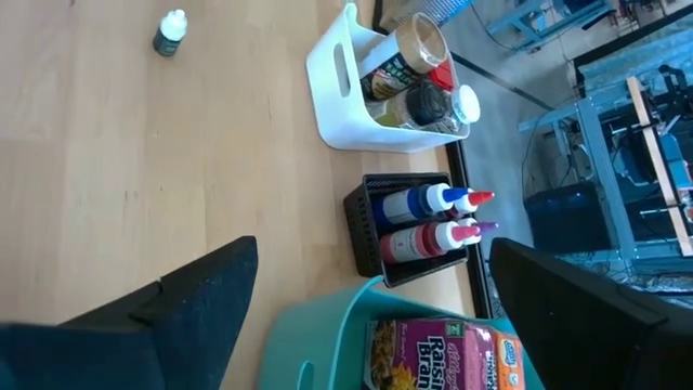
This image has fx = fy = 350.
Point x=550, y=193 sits 105.3 inches from the camera.
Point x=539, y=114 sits 133.6 inches from the camera.
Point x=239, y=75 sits 13.7 inches from the camera.
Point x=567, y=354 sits 3.0 inches from the camera.
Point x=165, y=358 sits 2.4 inches from the camera.
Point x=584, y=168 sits 114.7 inches from the camera.
